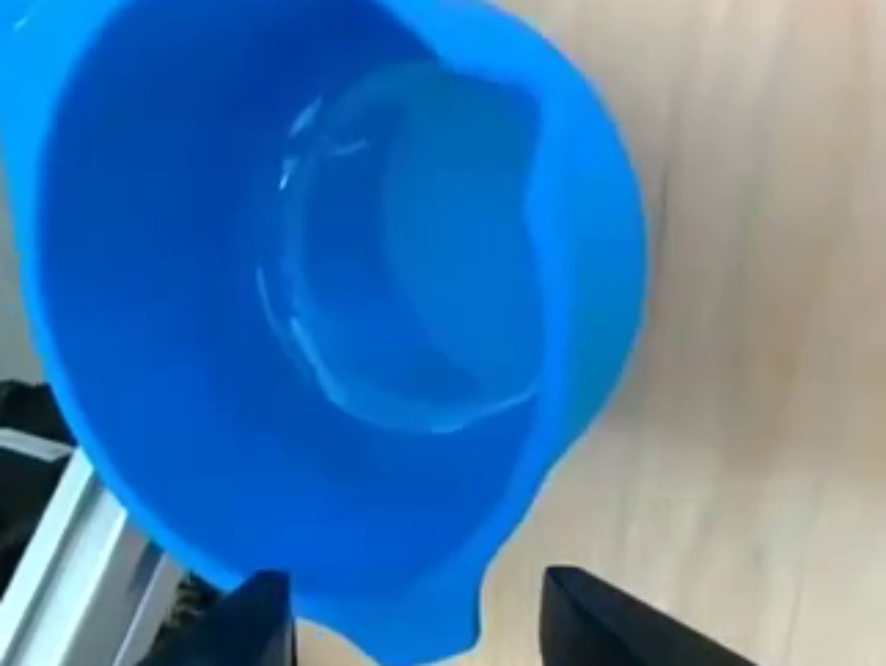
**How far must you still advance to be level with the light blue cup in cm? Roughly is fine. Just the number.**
5

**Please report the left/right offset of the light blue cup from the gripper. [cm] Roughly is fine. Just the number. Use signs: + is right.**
-1

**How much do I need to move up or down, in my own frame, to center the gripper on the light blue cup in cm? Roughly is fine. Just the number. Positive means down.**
-4

